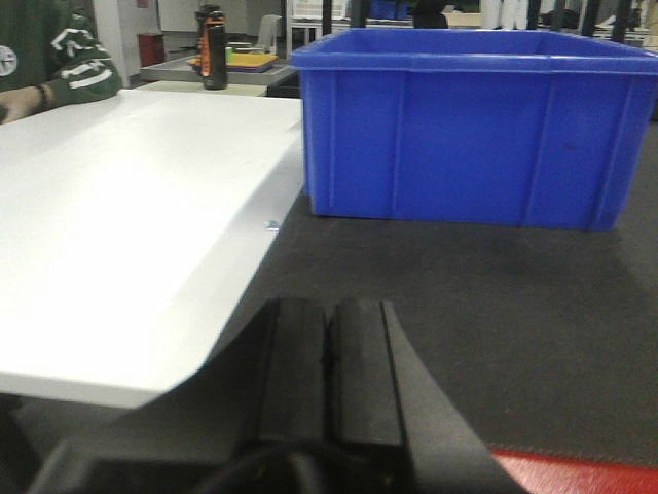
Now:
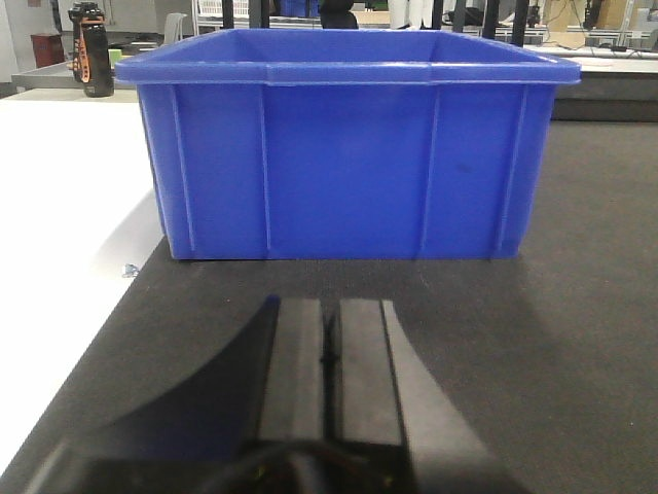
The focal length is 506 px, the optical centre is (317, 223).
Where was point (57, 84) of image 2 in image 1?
[178, 78]
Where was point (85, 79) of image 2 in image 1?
[205, 73]
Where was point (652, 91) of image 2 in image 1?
out of view
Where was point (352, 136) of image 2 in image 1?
[474, 116]
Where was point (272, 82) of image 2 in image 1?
[415, 69]
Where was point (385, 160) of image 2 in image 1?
[501, 137]
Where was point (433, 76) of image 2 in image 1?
[551, 66]
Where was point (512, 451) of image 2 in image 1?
[608, 356]
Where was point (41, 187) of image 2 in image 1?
[188, 160]
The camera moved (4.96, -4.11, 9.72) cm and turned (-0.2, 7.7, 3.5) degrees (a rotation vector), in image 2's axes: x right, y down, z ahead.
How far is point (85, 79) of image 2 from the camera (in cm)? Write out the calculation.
In image 1: (205, 73)
Lens distortion: small
Without the rotation = (205, 73) rotated by (0.2, -7.7, -3.5) degrees = (121, 74)
Disparity in x = 121 - 85 = 36 px
Pixels from centre = 121 - 317 = -196 px
Depth = (focal length * move right - pixels from centre * move ahead) / disparity = (506 * 4.96 - (-196) * 9.72) / 36 = (2509.76 - (-1905.12)) / 36 = 4414.88 / 36 = 122.6 cm
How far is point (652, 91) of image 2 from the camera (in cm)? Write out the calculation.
In image 1: out of view, so can't triangulate
Estimated depth: about 104.0 cm
